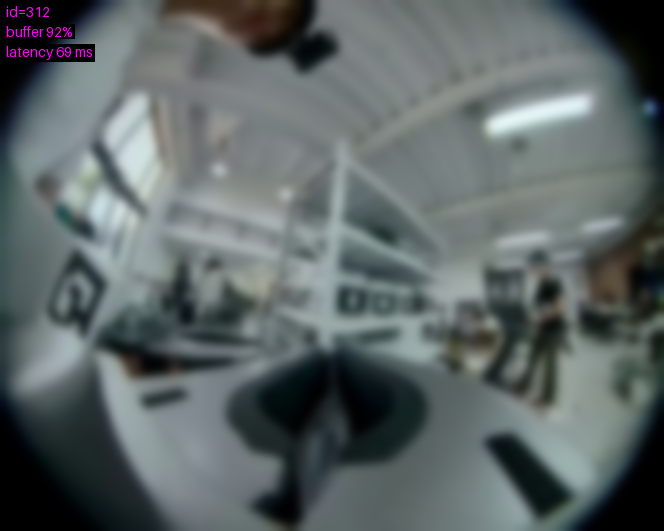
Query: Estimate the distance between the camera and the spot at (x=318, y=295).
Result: Approximately 2.8 feet
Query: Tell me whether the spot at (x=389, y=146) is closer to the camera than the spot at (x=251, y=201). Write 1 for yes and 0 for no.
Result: 1
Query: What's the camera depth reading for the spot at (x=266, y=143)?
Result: Approximately 11.2 feet
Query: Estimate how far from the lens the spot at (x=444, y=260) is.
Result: Approximately 6.2 feet
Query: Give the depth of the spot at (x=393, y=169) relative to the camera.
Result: Approximately 6.3 feet
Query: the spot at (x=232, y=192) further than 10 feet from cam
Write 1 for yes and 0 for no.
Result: 1
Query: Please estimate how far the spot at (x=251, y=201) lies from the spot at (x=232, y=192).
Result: Approximately 2.7 feet
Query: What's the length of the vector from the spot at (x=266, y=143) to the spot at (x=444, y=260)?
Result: Approximately 16.2 feet
